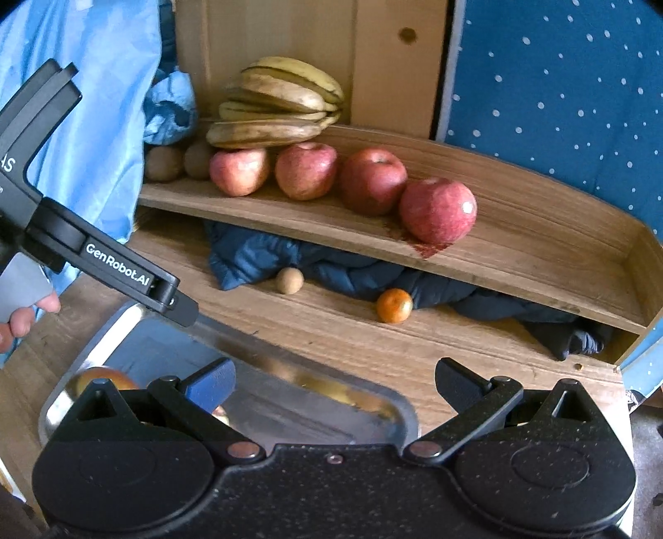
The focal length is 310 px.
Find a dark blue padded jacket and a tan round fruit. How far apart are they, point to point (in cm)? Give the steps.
Dark blue padded jacket: at (352, 270), depth ≈ 31.6 cm
Tan round fruit: at (290, 281), depth ≈ 31.5 cm
Difference across the image ≈ 6.4 cm
Depth difference = 31.6 - 31.5 = 0.1 cm
Total distance = √(difference across the image² + depth difference²) = √(6.4² + 0.1²) = 6.4 cm
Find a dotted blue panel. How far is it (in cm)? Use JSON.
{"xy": [560, 104], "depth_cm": 20.7}
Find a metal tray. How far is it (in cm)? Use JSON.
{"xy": [298, 373], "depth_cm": 25.8}
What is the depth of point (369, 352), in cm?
28.2
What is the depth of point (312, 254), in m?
0.310
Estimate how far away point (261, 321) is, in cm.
30.1
